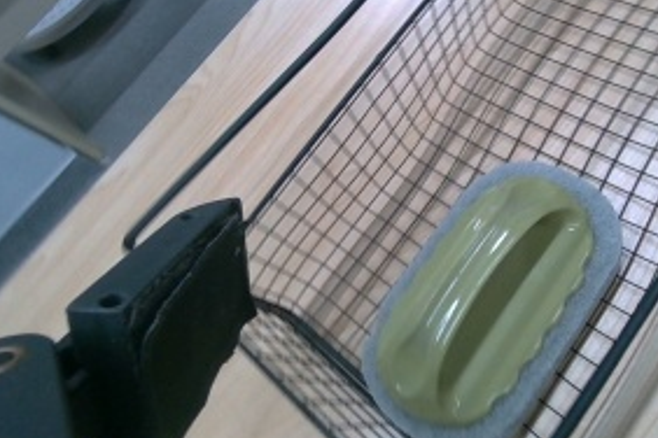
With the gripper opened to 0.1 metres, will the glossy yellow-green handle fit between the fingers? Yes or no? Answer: yes
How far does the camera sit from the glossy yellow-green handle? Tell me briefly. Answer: 0.196 metres, roughly.
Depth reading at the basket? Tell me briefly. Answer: Depth: 0.279 metres.
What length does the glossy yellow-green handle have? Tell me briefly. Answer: Roughly 0.110 metres.
